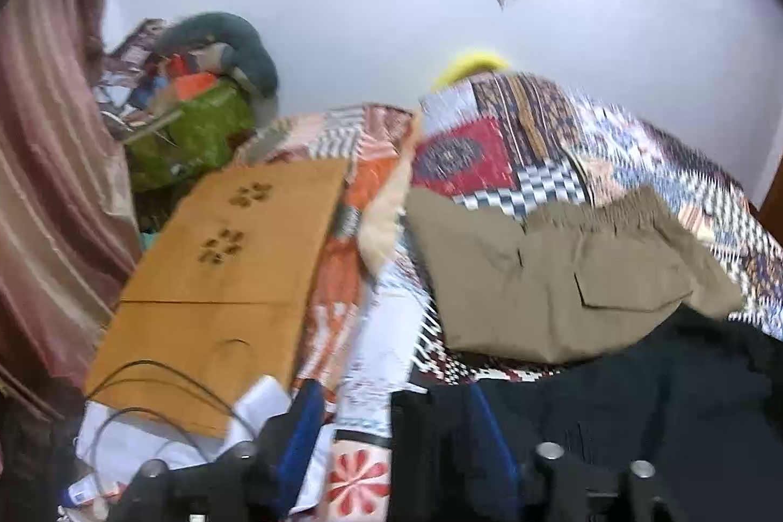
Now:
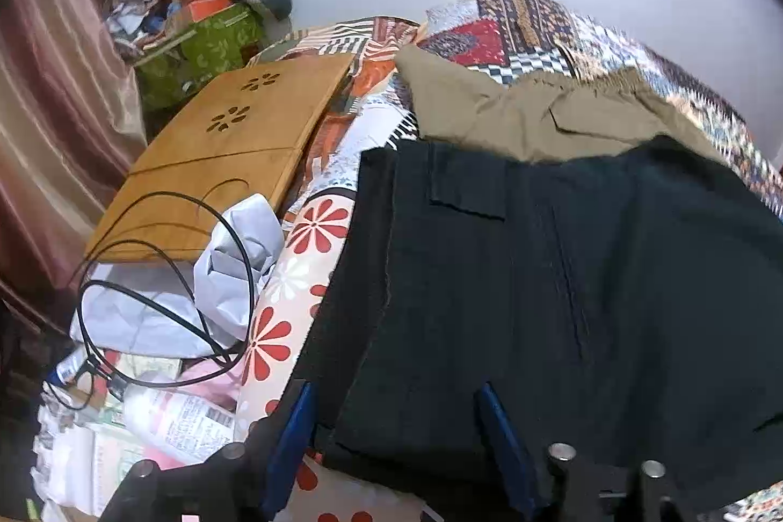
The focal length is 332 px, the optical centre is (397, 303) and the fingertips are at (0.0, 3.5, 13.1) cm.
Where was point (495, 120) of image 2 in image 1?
[520, 297]
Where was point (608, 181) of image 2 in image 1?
[636, 378]
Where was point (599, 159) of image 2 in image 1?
[627, 354]
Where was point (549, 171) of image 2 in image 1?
[579, 382]
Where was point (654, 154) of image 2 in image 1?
[679, 330]
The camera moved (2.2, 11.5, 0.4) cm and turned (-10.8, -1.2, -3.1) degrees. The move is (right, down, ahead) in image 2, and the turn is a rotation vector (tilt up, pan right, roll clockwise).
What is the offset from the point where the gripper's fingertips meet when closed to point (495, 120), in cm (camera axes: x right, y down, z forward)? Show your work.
In image 1: (520, 297)
Lens distortion: too large to triangulate
Depth ≈ 23.7 cm
Right of the camera ≈ 8.2 cm
Down from the camera ≈ -15.3 cm
From the fingertips = (right, down, depth) - fingertips = (8.2, -15.3, 23.7) - (0.0, 3.5, 13.1) = (8.2, -18.8, 10.6) cm
Would the fingertips close on that exact spot? no
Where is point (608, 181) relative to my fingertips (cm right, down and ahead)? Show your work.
In image 1: (636, 378)
Lens distortion: too large to triangulate
Depth ≈ 17.4 cm
Right of the camera ≈ 13.8 cm
Down from the camera ≈ -8.0 cm
From the fingertips = (right, down, depth) - fingertips = (13.8, -8.0, 17.4) - (0.0, 3.5, 13.1) = (13.8, -11.5, 4.3) cm
Would the fingertips close on that exact spot? no
